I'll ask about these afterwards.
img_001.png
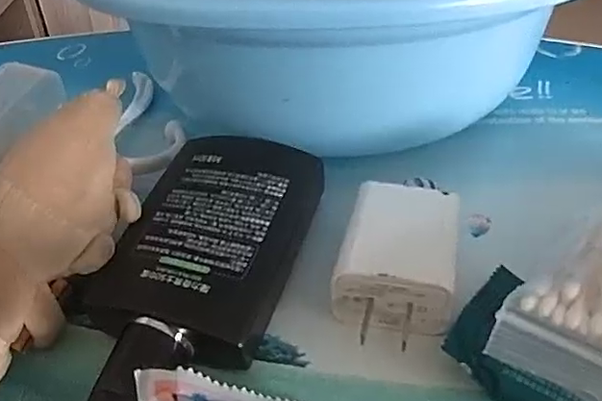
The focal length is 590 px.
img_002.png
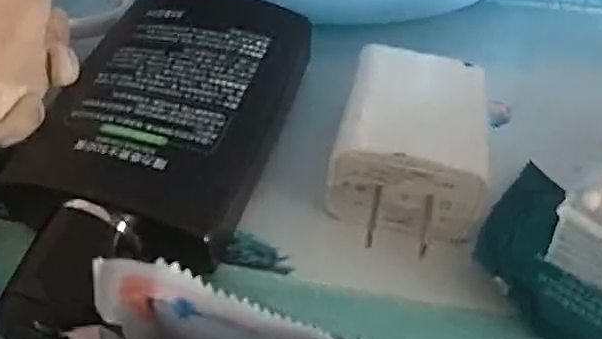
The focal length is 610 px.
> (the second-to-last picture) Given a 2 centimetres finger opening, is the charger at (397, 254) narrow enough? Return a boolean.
False
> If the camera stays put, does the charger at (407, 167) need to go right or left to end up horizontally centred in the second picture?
Left.
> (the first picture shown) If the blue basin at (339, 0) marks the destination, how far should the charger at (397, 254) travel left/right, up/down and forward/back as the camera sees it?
1.7 centimetres left, 7.0 centimetres up, 3.0 centimetres back.
